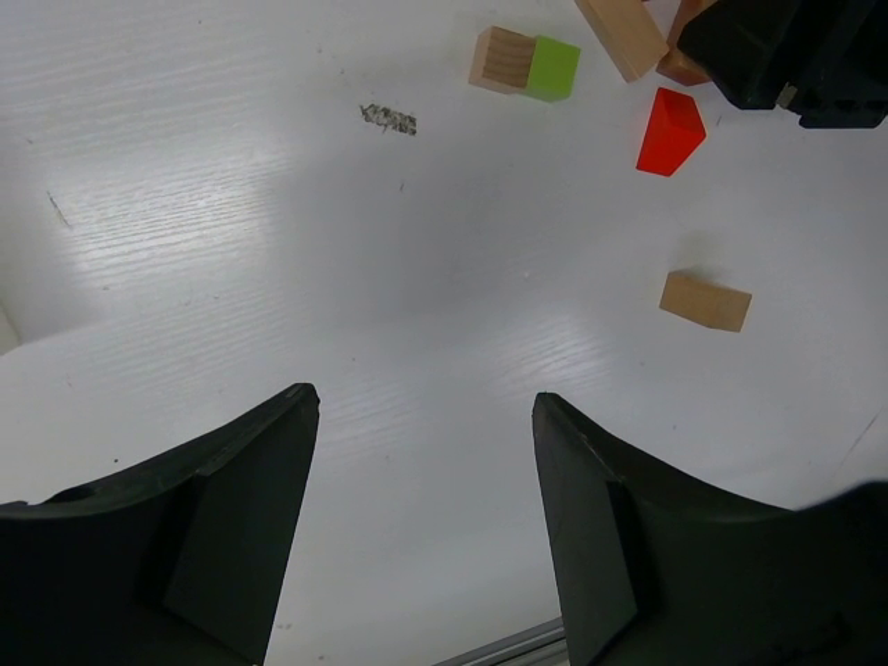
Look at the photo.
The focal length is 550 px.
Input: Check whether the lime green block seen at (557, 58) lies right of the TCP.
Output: yes
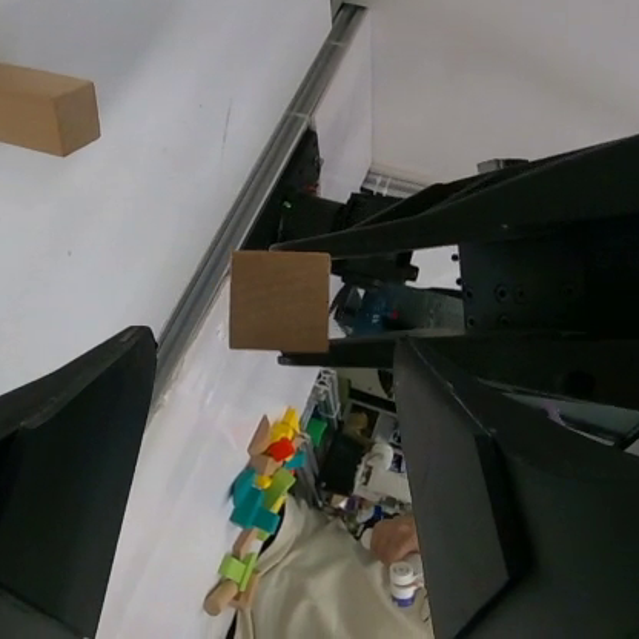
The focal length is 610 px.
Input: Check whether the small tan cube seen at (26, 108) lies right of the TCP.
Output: no
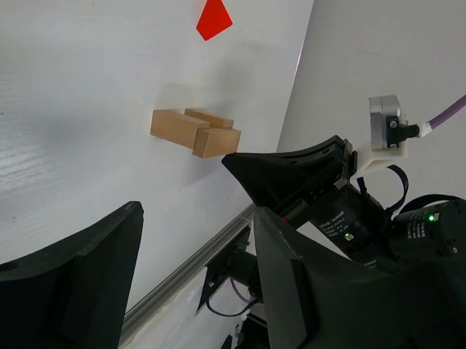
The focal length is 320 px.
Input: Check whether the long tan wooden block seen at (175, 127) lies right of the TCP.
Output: no
